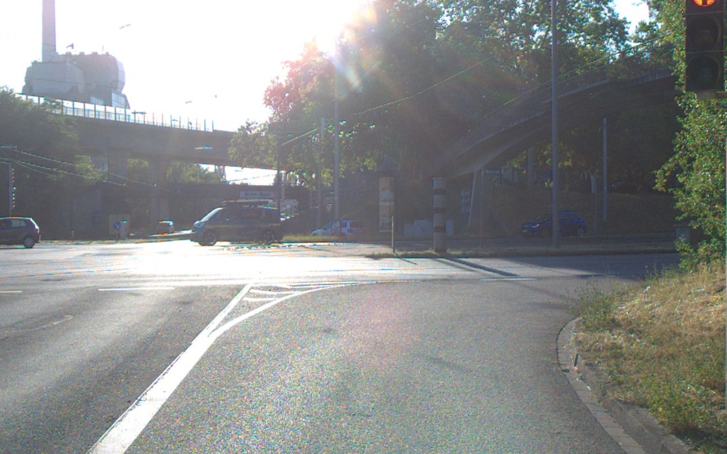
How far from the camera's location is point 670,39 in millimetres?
11953

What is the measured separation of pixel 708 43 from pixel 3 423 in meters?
5.76

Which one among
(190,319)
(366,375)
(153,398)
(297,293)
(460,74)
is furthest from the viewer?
(460,74)

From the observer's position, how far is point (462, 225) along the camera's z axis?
74.1m

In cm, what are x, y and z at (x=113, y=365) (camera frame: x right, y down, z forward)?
(-254, 133, 974)

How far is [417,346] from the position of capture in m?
11.2

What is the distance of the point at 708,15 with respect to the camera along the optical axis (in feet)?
23.0

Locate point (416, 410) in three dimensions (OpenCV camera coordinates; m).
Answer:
(0.42, 1.39, 7.69)

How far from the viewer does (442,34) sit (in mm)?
77614

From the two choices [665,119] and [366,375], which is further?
[665,119]

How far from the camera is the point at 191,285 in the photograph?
782 inches

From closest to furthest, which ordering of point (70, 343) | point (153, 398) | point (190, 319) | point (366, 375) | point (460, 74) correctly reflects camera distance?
point (153, 398) → point (366, 375) → point (70, 343) → point (190, 319) → point (460, 74)

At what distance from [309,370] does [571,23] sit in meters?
67.1

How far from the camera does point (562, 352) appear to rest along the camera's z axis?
11.1 m

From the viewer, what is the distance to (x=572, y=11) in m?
72.3

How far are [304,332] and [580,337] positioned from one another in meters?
3.46

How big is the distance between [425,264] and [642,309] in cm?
1404

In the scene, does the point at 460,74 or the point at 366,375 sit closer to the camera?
the point at 366,375

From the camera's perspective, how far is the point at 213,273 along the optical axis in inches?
916

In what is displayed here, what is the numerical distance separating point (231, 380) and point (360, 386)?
1193 millimetres

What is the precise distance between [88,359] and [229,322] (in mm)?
3442

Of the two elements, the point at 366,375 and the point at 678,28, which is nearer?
the point at 366,375

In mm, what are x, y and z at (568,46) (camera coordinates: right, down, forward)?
(15221, -12711, 71565)
